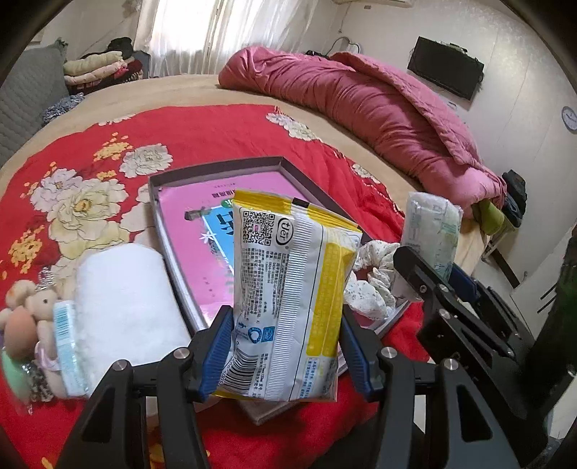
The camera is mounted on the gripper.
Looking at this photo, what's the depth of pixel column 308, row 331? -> 4.0 in.
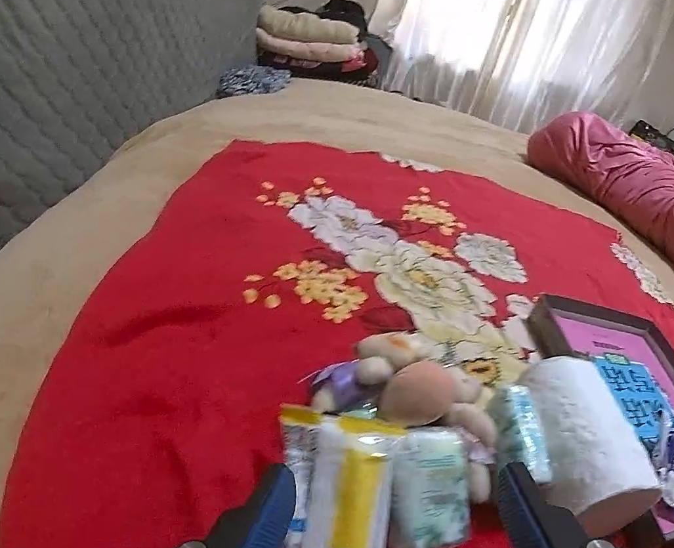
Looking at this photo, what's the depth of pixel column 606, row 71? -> 93.4 in.
